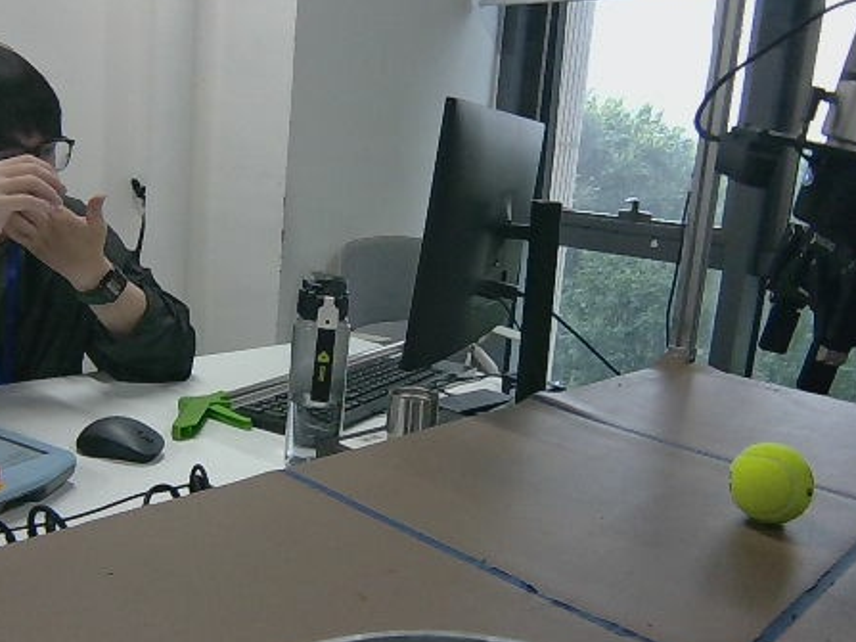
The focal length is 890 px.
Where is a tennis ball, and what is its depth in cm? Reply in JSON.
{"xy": [768, 474], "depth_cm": 73.4}
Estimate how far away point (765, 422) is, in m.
1.070
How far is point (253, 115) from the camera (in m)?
2.470
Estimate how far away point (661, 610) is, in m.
0.598
